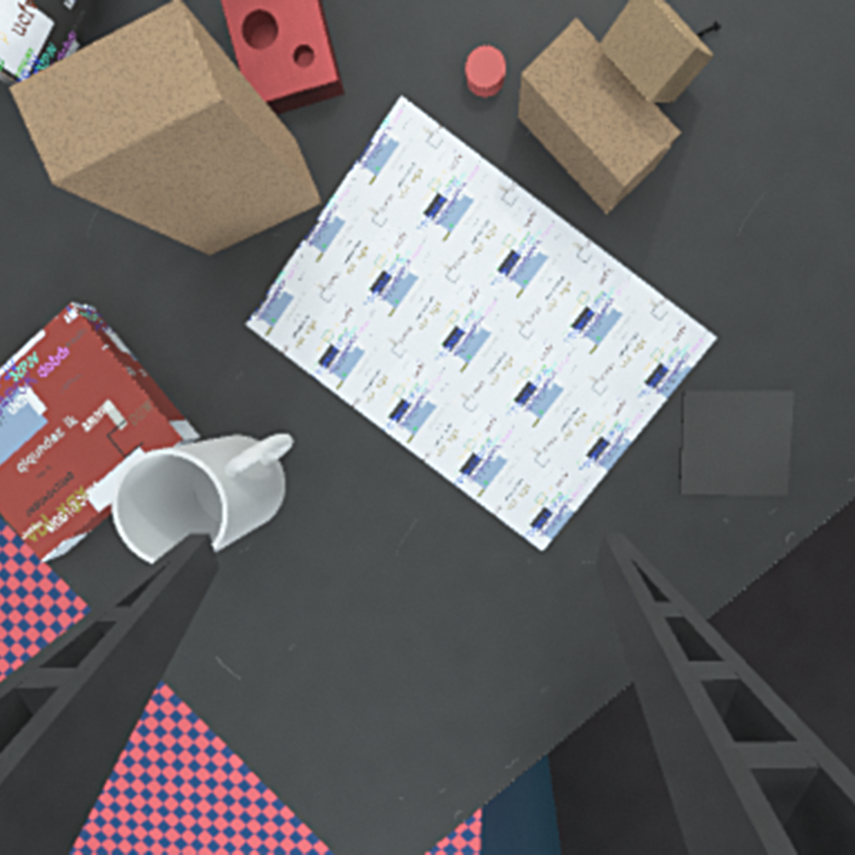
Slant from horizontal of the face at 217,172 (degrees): 90°
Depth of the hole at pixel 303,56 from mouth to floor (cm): 0.8 centimetres
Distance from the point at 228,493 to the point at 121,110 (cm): 21.4 centimetres
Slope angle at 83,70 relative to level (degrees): 0°
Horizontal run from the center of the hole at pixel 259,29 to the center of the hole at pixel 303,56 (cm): 3.7 centimetres
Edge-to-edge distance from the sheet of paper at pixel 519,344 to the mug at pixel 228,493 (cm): 5.0 centimetres
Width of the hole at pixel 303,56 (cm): 1.6 centimetres
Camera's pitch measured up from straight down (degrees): 10°
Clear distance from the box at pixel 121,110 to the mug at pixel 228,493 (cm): 14.4 centimetres
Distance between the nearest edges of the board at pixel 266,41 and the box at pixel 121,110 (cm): 2.1 centimetres
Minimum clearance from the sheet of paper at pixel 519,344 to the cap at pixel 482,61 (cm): 3.3 centimetres
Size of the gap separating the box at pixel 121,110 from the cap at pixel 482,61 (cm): 13.5 centimetres
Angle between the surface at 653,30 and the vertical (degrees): 52°
